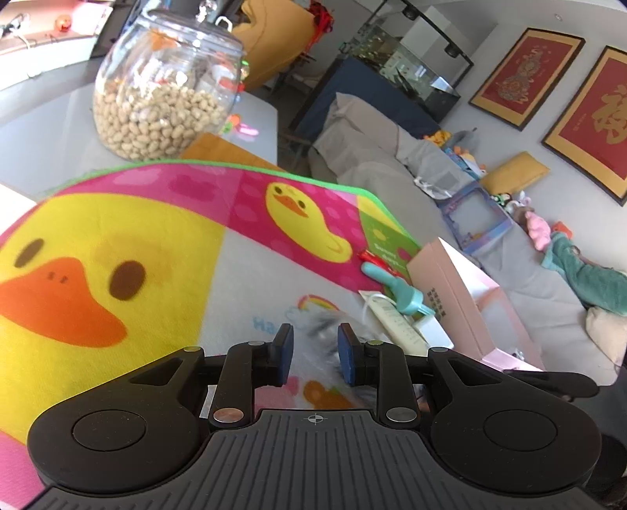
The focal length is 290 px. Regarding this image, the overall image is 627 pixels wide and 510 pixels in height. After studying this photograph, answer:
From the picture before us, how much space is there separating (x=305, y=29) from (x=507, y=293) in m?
1.855

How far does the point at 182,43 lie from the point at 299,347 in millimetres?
467

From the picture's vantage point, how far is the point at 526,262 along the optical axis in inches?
40.08

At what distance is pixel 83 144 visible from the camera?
0.365 m

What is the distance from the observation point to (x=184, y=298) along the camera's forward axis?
0.170m

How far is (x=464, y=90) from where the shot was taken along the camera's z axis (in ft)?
6.687

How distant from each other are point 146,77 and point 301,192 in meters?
0.322

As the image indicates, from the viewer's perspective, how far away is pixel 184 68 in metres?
0.372

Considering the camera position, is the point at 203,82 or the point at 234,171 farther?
the point at 203,82

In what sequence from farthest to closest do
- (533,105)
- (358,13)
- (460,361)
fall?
(358,13) > (533,105) > (460,361)

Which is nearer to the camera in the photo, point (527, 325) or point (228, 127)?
point (228, 127)

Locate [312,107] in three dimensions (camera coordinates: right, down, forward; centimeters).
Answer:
(-1.0, -115.2, 203.9)

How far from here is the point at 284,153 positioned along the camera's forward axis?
1862mm

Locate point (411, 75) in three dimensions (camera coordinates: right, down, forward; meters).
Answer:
(0.834, -1.563, 2.069)

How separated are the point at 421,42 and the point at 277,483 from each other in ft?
13.467

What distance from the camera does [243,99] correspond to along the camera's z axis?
108.3 cm

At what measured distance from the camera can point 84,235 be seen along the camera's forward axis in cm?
15.3

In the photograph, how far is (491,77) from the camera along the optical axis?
5.838ft

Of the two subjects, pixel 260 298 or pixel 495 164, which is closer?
pixel 260 298

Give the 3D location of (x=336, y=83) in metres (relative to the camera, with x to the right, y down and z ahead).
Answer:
(0.168, -1.296, 1.906)

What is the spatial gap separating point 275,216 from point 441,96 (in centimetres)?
261.2

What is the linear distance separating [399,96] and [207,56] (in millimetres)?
2034

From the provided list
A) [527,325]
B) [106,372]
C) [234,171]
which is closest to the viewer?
[106,372]
